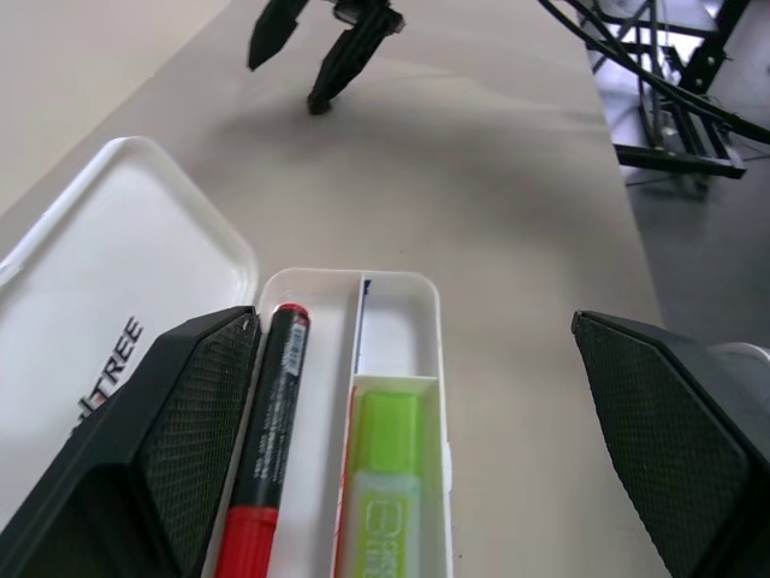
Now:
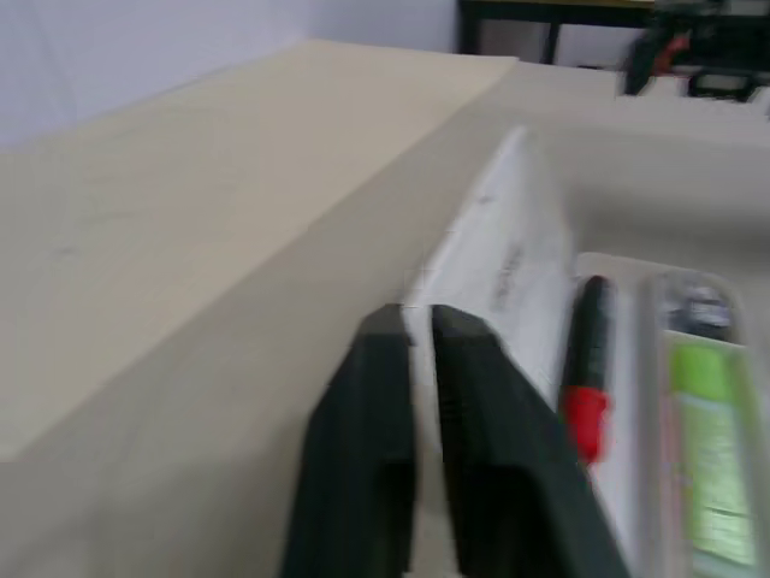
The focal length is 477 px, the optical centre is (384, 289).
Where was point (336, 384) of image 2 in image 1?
on the gripper
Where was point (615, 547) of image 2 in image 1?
on the gripper
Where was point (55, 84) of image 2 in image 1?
out of view
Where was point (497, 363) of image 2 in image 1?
on the gripper
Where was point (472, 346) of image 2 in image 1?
on the gripper
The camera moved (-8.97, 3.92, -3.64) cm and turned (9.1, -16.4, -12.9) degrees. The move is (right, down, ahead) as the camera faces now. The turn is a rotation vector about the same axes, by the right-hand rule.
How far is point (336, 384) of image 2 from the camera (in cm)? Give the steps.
Same point in image 1: it moves with the camera, so can't triangulate
Depth ≈ 7.1 cm
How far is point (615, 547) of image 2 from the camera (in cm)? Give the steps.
Same point in image 1: it moves with the camera, so can't triangulate
Depth ≈ 5.5 cm
